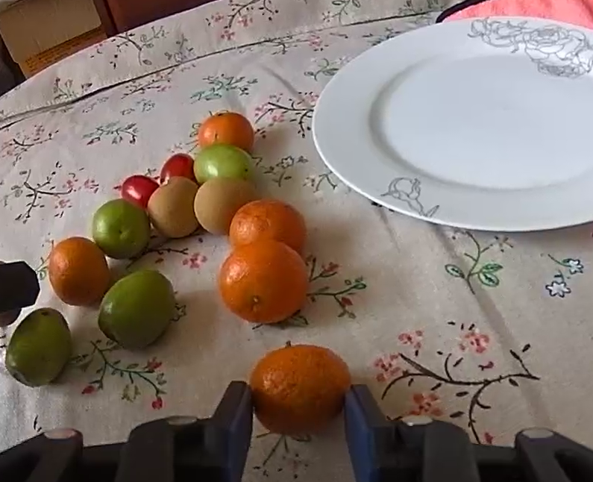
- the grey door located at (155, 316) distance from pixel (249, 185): Can't see any grey door
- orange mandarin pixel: (298, 386)
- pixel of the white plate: (500, 130)
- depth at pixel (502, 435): 16.4 centimeters
